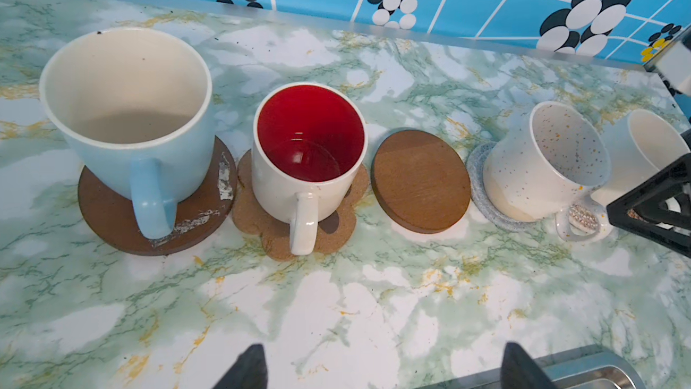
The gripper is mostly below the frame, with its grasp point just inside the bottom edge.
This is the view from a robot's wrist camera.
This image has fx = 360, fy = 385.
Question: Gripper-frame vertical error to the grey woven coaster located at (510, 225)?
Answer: Down by 145 mm.

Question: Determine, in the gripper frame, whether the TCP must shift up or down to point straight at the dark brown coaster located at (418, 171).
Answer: Down.

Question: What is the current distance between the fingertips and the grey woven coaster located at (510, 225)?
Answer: Roughly 326 mm.

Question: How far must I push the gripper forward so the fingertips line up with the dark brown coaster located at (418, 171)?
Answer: Roughly 270 mm.

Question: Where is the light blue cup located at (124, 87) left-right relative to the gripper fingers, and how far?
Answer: Left by 175 mm.

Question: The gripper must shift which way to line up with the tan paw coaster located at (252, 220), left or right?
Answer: Left.

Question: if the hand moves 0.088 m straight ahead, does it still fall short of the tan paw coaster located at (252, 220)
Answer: Yes.

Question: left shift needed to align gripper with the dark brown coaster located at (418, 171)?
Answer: No.

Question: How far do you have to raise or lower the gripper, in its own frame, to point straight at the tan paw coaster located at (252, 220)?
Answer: Down by 95 mm.

